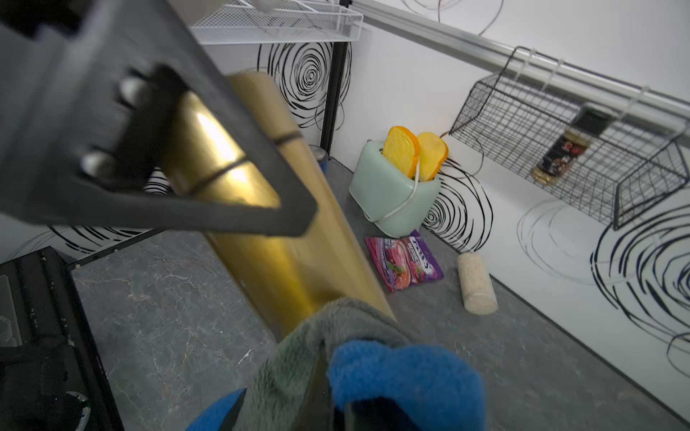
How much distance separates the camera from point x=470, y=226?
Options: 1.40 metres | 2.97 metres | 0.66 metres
0.66 metres

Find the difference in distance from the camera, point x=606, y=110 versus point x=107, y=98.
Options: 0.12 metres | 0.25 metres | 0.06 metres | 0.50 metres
0.25 metres

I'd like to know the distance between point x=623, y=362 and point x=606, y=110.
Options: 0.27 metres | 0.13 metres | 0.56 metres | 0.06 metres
0.56 metres

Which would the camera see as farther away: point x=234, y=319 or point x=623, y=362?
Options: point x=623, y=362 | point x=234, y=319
point x=623, y=362

